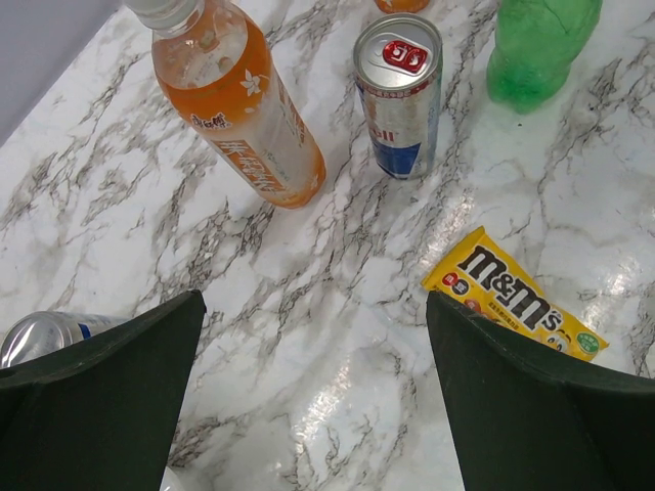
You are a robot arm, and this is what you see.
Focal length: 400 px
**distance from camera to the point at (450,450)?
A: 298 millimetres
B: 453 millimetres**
A

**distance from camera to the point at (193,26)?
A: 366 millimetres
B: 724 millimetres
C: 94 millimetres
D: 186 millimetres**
D

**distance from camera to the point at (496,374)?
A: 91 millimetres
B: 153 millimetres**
A

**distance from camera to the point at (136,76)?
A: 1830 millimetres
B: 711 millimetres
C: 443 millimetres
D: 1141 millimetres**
C

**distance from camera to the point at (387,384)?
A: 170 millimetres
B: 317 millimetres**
B

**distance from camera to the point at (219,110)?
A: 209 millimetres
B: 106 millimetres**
A

